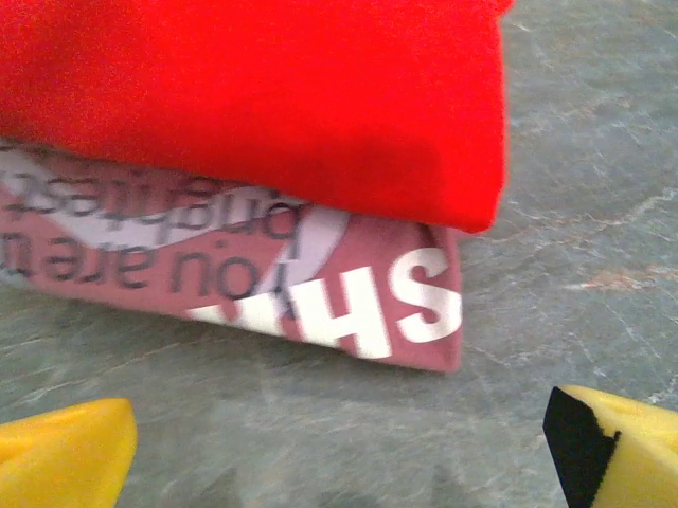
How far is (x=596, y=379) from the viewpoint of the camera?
0.155 metres

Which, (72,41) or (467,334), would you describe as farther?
(467,334)

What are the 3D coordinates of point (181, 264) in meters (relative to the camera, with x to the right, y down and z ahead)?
(-0.048, 0.003, 0.132)

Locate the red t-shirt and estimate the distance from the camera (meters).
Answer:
(266, 96), 0.109 meters

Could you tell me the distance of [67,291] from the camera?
0.130m

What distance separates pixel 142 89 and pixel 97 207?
0.046 meters

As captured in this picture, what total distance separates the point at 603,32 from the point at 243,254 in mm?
310

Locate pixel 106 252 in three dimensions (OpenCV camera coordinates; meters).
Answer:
(-0.071, -0.001, 0.130)

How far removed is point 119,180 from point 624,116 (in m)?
0.265

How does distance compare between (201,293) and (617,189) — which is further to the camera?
(617,189)

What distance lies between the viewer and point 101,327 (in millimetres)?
168

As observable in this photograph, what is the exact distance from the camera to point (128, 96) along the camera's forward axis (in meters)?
0.108

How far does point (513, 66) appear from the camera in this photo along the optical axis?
266 millimetres

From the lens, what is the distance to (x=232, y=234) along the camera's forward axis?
13.4 cm

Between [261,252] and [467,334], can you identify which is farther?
[467,334]

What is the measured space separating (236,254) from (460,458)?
0.334 feet

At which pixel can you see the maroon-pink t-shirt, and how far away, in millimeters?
(244, 280), 133 millimeters

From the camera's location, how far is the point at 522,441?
0.143 metres

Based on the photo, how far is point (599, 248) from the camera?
188mm
